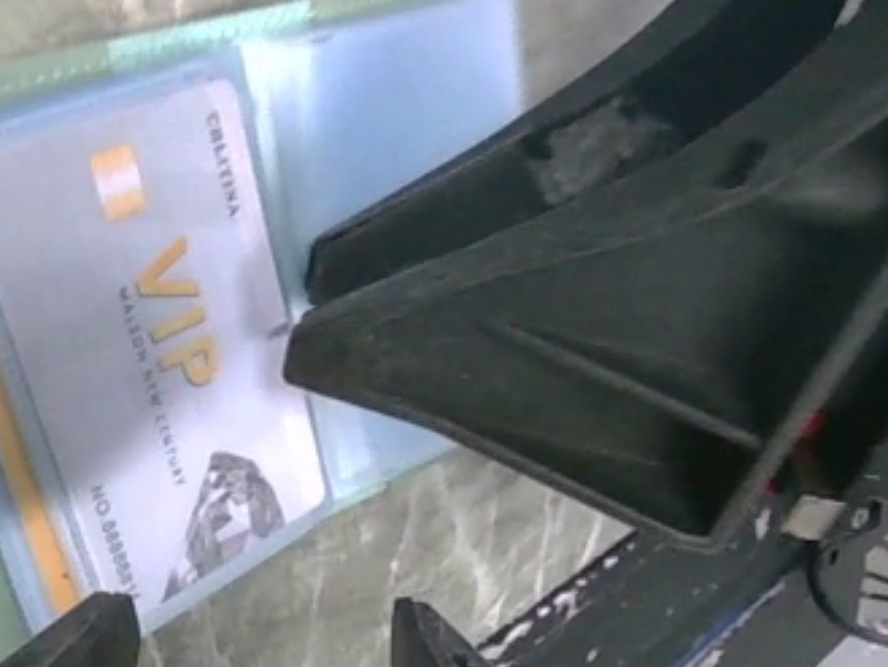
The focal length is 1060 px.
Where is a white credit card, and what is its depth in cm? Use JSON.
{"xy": [117, 222], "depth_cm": 18.8}
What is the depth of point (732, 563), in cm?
37.2
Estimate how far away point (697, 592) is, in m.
0.361
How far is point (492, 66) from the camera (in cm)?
23.8
